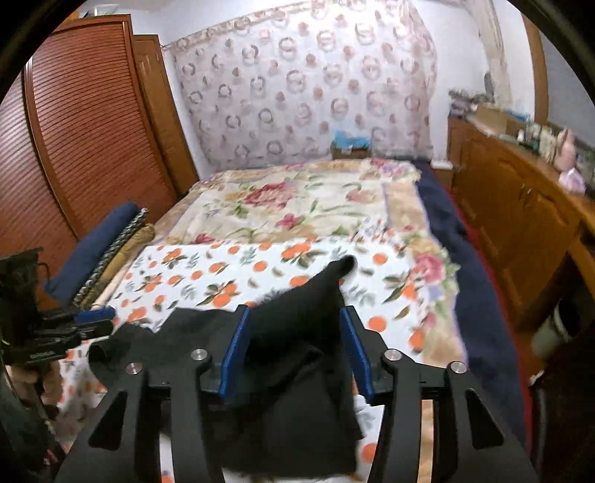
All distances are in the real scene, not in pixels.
Question: How distant is the spot at pixel (387, 199) from the spot at pixel (418, 332)? Reply in plain English.
Answer: The actual distance between the spot at pixel (418, 332) and the spot at pixel (387, 199) is close to 82.5 cm.

Question: Which is the closer of the two, the spot at pixel (121, 155) or the spot at pixel (151, 121)? Reply in plain English.
Answer: Between the spot at pixel (121, 155) and the spot at pixel (151, 121), the one more in the foreground is the spot at pixel (121, 155).

Question: Depth check: which is nearer the camera, the spot at pixel (392, 294) or the spot at pixel (321, 139)? Reply in plain English.
Answer: Checking the spot at pixel (392, 294) against the spot at pixel (321, 139), the one with less depth is the spot at pixel (392, 294).

Question: Say which is more distant from the camera: the spot at pixel (387, 199) or the spot at pixel (418, 332). Reply in plain English.
Answer: Out of the spot at pixel (387, 199) and the spot at pixel (418, 332), the one further from the camera is the spot at pixel (387, 199).

Question: How far away does the spot at pixel (483, 242) sit from the point where this was shot? Reply in plain English.
Answer: From the look of it, the spot at pixel (483, 242) is 122.6 cm from the camera.

Question: How much is the distance from the spot at pixel (392, 294) to the spot at pixel (321, 139)? Reply in plain English.
Answer: The distance of the spot at pixel (392, 294) from the spot at pixel (321, 139) is about 189.7 cm.

